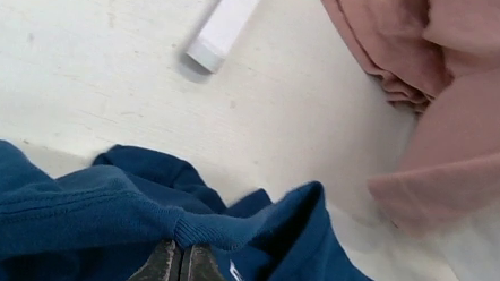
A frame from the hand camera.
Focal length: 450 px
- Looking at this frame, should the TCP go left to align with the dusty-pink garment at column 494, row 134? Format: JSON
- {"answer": false}
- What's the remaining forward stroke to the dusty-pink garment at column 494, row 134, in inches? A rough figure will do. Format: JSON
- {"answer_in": 6}
